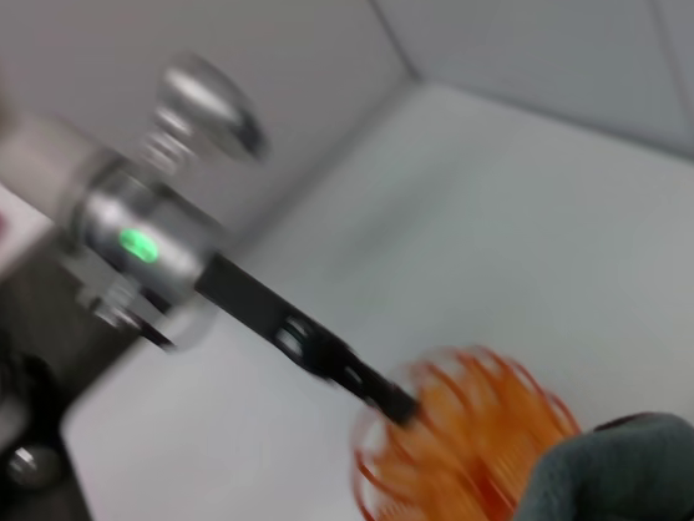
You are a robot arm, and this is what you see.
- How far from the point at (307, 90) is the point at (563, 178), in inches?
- Approximately 12 in
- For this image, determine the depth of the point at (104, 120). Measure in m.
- Approximately 0.76 m
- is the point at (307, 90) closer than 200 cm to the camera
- Yes
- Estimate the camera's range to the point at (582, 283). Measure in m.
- Approximately 0.61 m
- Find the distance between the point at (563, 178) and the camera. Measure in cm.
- Approximately 68 cm
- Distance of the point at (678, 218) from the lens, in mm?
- Approximately 599 mm
